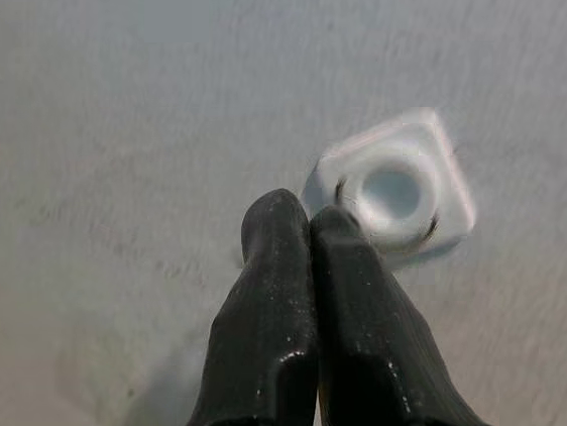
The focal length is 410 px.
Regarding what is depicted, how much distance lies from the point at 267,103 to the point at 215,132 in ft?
0.079

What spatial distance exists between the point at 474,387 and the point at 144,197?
14.2 centimetres

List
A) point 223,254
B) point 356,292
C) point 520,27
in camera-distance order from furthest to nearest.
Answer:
point 223,254 > point 520,27 > point 356,292

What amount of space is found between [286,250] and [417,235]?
2.77 inches

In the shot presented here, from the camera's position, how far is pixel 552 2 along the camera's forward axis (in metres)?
0.118

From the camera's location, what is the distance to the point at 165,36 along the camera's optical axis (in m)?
0.159

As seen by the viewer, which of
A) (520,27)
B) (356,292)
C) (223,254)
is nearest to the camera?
(356,292)

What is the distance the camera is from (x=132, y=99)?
16.9 centimetres

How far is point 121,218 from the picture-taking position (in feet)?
0.586

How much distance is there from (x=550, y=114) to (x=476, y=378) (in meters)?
0.084

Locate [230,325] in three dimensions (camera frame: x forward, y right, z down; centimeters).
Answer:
(6.1, -0.8, 1.7)

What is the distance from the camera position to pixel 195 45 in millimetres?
156

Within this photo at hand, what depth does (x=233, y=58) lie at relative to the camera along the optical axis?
152 mm

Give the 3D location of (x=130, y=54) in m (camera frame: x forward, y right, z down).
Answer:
(0.166, -0.062, -0.065)

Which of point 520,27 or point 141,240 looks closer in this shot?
point 520,27

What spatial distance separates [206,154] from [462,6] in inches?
3.93

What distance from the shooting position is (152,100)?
6.52 inches

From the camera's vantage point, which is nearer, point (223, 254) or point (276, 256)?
point (276, 256)

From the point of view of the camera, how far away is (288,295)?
62mm

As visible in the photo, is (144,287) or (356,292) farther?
(144,287)

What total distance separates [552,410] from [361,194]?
8.8cm

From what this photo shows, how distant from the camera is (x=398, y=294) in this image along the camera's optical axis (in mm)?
66

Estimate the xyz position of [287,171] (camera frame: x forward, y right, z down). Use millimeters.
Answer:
(148, 1, -15)
